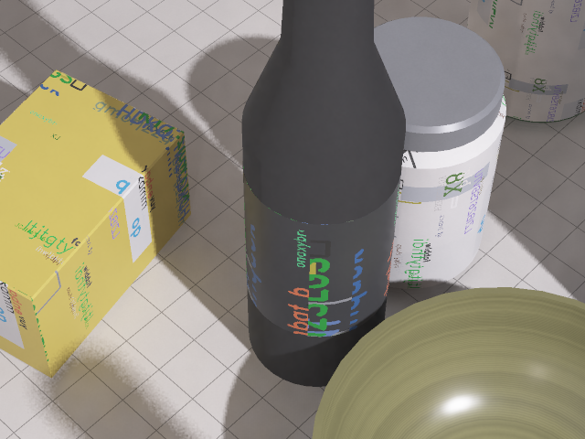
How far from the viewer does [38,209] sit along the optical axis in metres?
0.560

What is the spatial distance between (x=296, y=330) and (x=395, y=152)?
0.103 meters

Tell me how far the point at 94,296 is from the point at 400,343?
0.136 metres

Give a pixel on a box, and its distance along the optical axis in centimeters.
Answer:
(79, 213), 55.9 centimeters

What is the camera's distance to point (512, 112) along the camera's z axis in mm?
667

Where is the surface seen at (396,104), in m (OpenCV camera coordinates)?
(0.037, -0.041, 0.477)

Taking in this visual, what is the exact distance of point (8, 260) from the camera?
544 millimetres

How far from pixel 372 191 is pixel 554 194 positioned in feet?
0.625

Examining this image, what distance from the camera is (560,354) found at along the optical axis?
0.556 metres

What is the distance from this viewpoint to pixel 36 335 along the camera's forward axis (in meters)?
0.555

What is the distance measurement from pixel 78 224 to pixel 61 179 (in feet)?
0.085

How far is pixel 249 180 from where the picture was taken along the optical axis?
496mm

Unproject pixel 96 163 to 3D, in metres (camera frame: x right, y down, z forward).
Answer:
(-0.084, -0.024, 0.576)

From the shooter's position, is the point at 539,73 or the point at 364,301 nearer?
the point at 364,301

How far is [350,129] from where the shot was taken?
0.460 m

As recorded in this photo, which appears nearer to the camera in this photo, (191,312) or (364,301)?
(364,301)

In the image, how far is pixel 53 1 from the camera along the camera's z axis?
0.725 meters

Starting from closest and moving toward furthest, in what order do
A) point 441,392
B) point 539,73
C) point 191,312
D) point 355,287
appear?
point 355,287 < point 441,392 < point 191,312 < point 539,73
